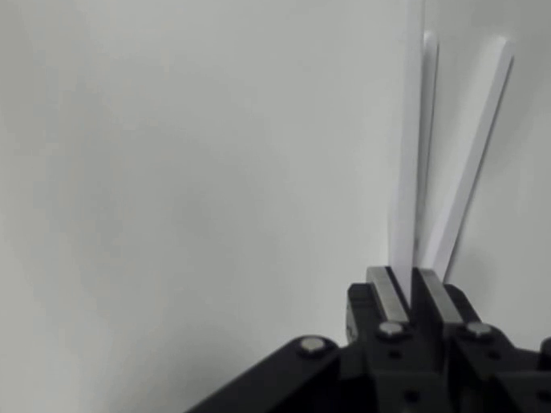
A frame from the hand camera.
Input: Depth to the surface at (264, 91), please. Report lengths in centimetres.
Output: about 17.6cm
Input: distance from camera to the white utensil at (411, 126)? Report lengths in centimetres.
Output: about 17.8cm
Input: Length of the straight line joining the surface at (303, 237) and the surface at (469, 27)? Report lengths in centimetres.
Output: about 8.5cm
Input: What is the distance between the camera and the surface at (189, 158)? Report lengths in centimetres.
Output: about 18.1cm
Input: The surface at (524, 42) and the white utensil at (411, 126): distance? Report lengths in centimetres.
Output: about 4.2cm
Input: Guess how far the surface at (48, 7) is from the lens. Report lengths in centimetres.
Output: about 17.0cm
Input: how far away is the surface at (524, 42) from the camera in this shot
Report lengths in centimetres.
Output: about 17.2cm
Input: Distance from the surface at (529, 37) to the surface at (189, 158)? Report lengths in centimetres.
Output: about 11.4cm
